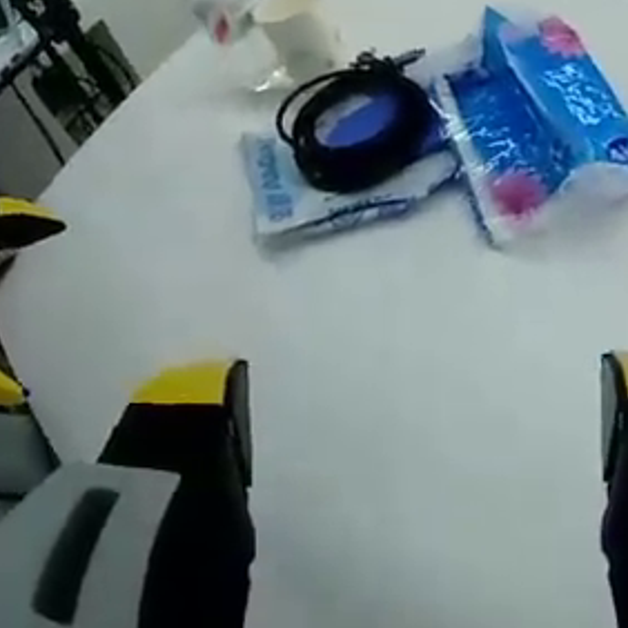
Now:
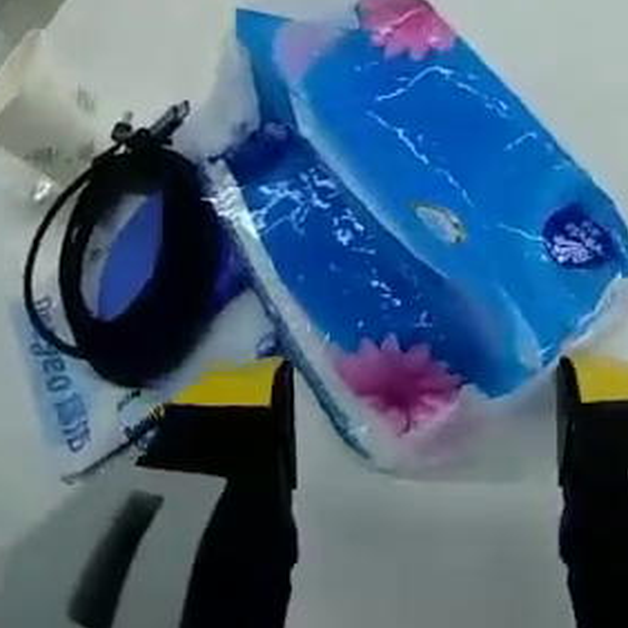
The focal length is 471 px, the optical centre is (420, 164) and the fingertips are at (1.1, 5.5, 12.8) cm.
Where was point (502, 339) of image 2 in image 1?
[576, 179]
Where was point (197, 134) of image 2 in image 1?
[426, 69]
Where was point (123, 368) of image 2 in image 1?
[335, 181]
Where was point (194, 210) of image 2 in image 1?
[420, 105]
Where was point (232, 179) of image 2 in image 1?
[451, 93]
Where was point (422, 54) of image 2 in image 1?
[567, 57]
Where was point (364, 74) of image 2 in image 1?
[539, 58]
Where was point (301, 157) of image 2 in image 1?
[495, 89]
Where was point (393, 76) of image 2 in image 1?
[553, 63]
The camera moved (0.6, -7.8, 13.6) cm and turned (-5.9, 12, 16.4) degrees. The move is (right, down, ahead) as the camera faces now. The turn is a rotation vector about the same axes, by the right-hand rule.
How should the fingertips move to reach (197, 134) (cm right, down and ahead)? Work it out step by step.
In image 1: (426, 69)
Lens distortion: significant, but it mostly cancels in the depth
With the camera's turn undone = (426, 69) rotated by (5.9, -12, -16.4) degrees = (290, 31)
Disparity in y = 31 - 134 = -103 px
Pixels from centre = 31 - 164 = -133 px
Depth = (focal length * move down - pixels from centre * move ahead) / disparity = (471 * (-7.8) - (-133) * 13.6) / (-103) = (-3673.8 - (-1808.8)) / (-103) = -1865 / (-103) = 18.1 cm
Right of the camera: about -9.4 cm
Down from the camera: about -1.3 cm
Offset = (right, down, depth) - fingertips = (-9.4, -1.3, 18.1) - (1.1, 5.5, 12.8) = (-10.5, -6.8, 5.3) cm
Between the fingers? no
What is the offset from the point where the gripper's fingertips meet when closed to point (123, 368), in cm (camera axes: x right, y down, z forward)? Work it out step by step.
In image 1: (335, 181)
Lens distortion: too large to triangulate
Estimated depth: about 14.6 cm
Right of the camera: about -11.7 cm
Down from the camera: about 8.1 cm
Offset = (right, down, depth) - fingertips = (-11.7, 8.1, 14.6) - (1.1, 5.5, 12.8) = (-12.8, 2.6, 1.8) cm
Between the fingers? no
